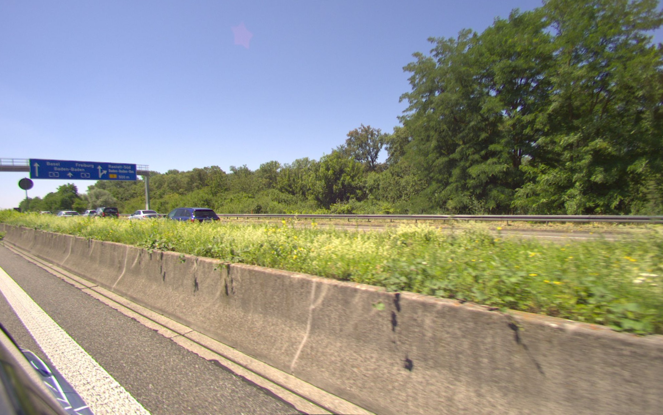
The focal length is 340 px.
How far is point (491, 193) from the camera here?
22369 mm

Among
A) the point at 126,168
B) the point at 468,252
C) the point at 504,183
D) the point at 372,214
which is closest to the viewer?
the point at 468,252

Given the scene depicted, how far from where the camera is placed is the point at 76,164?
5147cm

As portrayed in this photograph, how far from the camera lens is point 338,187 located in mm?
33935

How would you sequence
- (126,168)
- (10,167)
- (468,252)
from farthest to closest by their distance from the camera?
(126,168) > (10,167) > (468,252)

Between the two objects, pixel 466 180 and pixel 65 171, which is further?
pixel 65 171

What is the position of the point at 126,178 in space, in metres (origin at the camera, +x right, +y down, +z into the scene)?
(-32.65, -4.44, 56.22)

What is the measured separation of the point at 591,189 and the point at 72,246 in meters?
25.6

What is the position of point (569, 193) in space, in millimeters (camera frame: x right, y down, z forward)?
(13420, -678, 19047)

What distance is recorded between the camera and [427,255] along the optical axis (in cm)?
353

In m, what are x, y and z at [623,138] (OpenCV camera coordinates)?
(16.87, -3.77, 19.60)

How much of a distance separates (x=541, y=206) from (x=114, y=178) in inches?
2292

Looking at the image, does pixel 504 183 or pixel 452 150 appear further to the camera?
pixel 452 150

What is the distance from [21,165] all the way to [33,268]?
5232cm

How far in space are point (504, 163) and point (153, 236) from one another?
2160 centimetres

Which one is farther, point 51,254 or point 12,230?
point 12,230

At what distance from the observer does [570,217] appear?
1770 cm

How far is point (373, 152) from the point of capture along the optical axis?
7799 cm

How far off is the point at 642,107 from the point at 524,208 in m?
7.84

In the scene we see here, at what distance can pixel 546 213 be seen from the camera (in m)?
20.4

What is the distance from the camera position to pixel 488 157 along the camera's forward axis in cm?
2472

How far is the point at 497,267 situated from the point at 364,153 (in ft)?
237

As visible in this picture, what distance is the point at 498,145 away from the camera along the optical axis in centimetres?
2284
